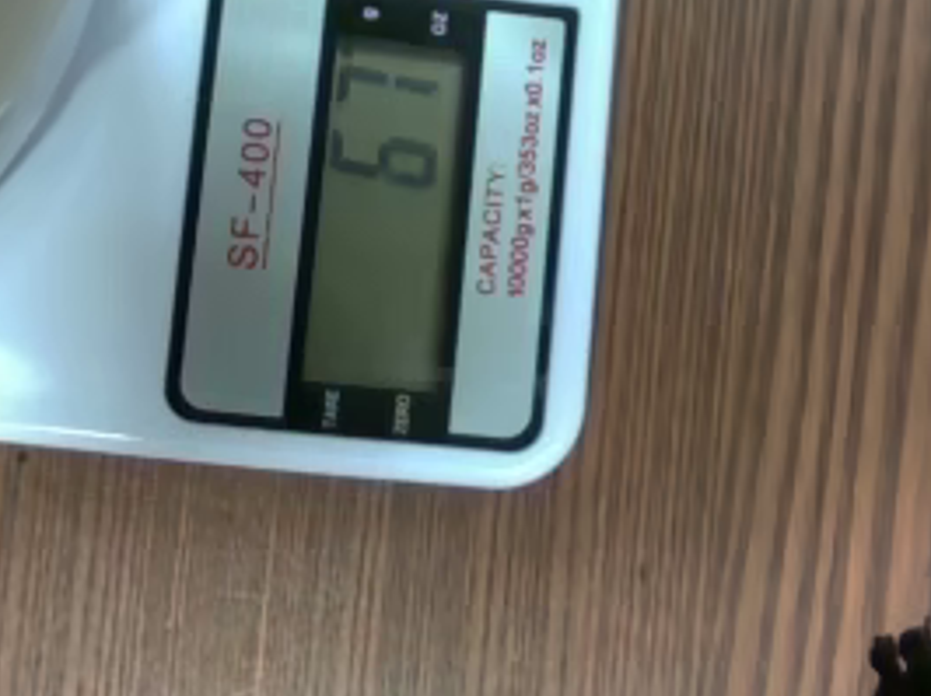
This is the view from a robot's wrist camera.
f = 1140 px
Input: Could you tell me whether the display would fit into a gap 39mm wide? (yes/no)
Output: yes
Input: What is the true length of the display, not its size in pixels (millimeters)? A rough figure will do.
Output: 51mm
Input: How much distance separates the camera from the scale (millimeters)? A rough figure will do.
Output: 165mm
